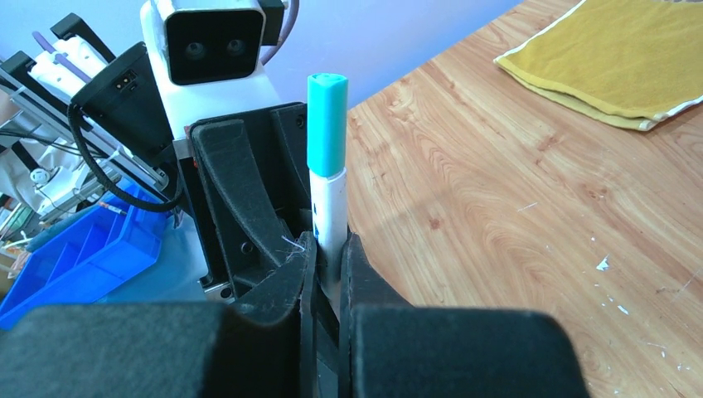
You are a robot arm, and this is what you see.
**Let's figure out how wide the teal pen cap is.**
0.012 m

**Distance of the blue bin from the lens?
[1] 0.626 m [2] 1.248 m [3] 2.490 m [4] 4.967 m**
1

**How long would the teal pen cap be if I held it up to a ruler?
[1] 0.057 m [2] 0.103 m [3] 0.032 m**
3

